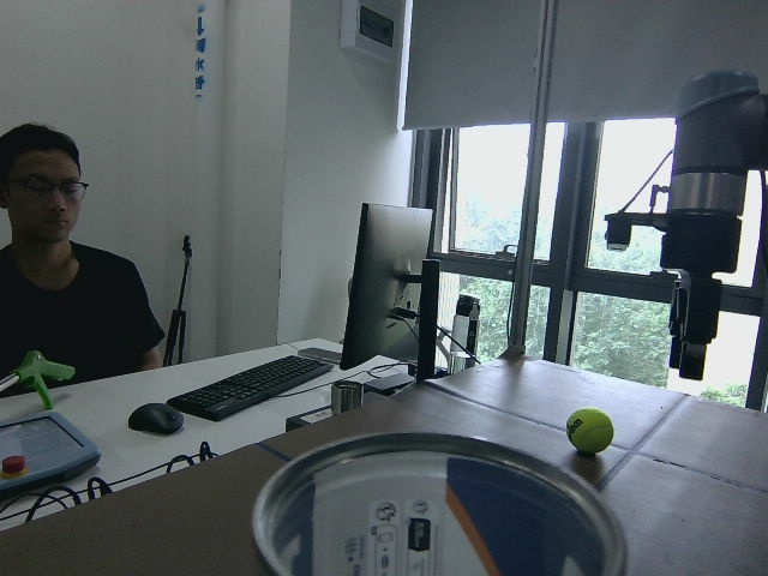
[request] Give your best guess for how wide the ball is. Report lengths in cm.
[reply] In reality, the ball is 6.5 centimetres wide.
